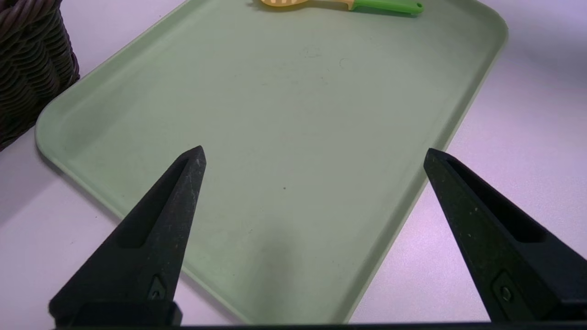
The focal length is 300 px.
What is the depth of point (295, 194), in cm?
22.8
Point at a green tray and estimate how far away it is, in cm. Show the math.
Pixel: (317, 90)
Edges: (142, 34), (418, 194)
Size in the image = √((418 − 142)² + (194 − 34)²) = 319 px
Actual size ≈ 27.3 cm
Depth = focal length × actual size / size in the image = 300 × 27.3 / 319 = 25.7 cm
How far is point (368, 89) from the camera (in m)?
0.271
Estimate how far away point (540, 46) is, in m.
0.314
